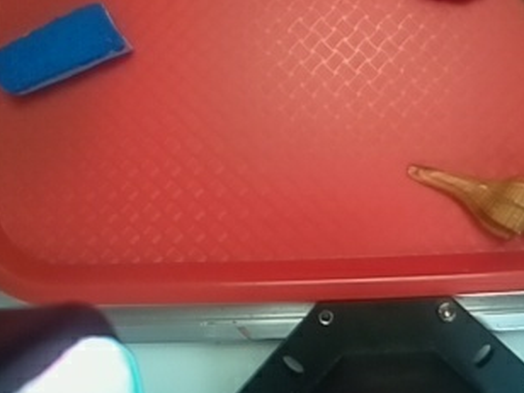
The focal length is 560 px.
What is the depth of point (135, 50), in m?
0.296
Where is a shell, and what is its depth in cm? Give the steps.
Position in the image: (504, 203)
Edges: (490, 232), (496, 179)
Apparent span = √((496 − 490)² + (232 − 179)²) = 53 px
Physical span ≈ 2.6 cm
Distance = focal length × physical span ÷ apparent span = 560 × 2.6 ÷ 53 = 27.5 cm
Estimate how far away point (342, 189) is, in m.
0.293
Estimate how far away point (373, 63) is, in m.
0.297
